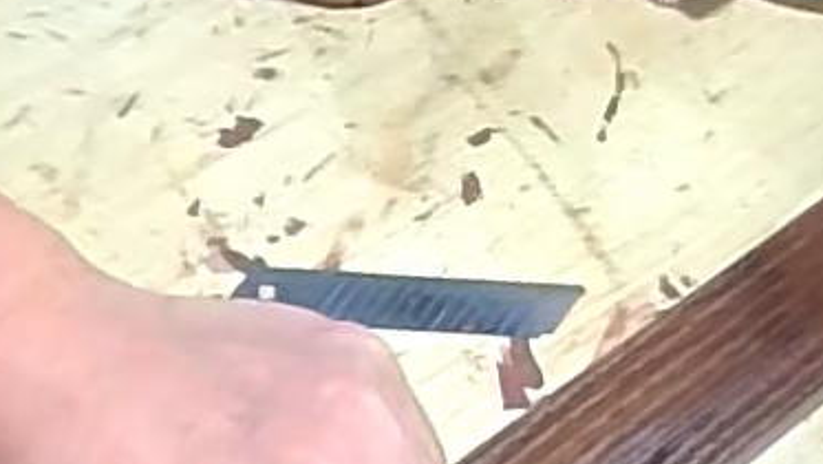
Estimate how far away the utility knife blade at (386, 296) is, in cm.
37.0
